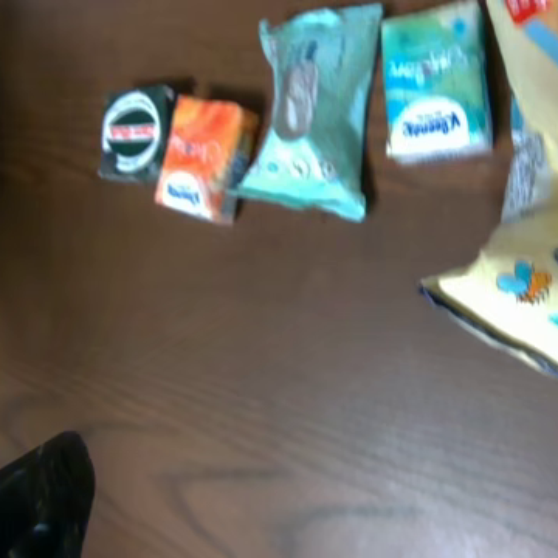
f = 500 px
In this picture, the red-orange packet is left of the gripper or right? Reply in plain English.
Should be left.

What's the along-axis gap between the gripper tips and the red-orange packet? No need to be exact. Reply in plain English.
That'd be 0.25 m.

